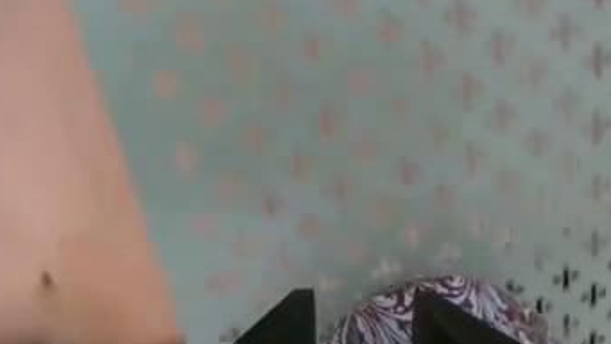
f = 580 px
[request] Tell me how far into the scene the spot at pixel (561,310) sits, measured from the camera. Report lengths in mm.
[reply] 155
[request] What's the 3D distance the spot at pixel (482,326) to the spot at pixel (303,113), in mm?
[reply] 61
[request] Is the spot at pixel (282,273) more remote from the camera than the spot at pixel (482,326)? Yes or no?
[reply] Yes.
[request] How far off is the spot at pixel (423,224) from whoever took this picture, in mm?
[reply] 140
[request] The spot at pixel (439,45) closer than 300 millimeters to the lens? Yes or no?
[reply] Yes.
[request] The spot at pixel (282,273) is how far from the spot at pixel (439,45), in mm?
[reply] 63
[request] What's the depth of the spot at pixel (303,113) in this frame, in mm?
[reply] 127
